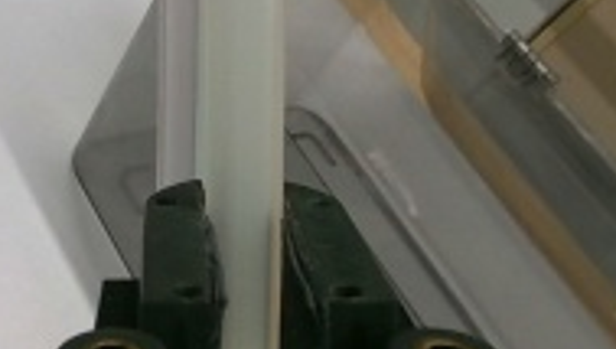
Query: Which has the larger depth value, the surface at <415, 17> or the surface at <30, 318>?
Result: The surface at <415, 17>.
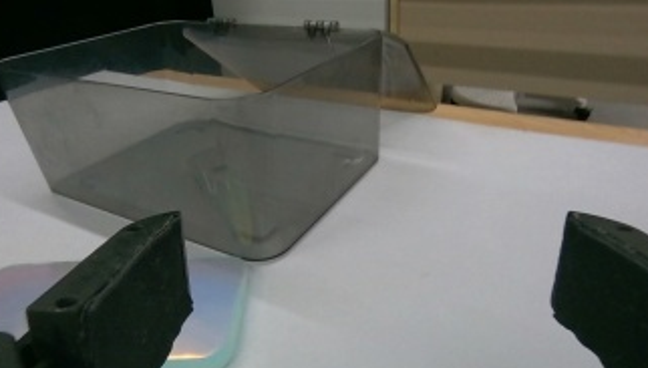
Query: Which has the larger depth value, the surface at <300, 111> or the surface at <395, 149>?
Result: The surface at <395, 149>.
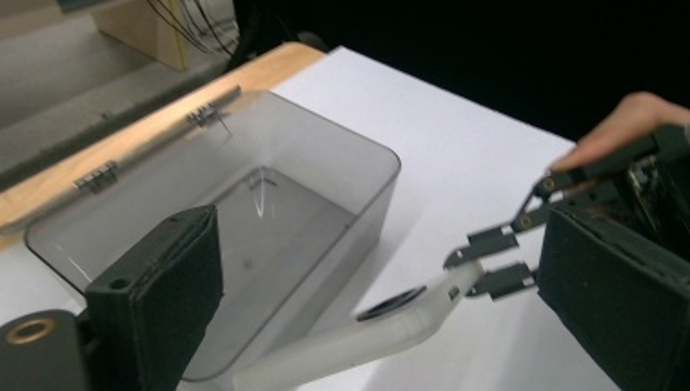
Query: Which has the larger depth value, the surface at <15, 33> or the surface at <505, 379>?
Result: The surface at <15, 33>.
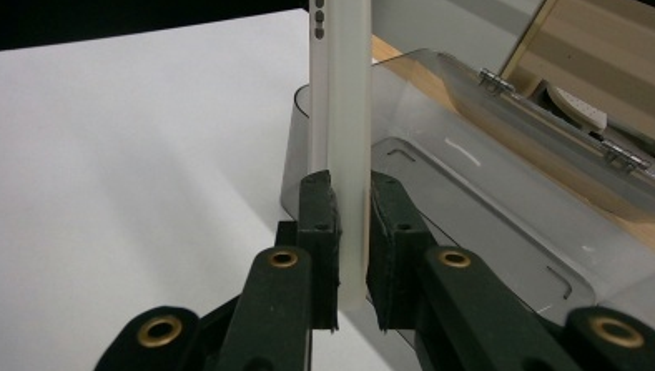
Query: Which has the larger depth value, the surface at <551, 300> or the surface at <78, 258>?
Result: The surface at <551, 300>.
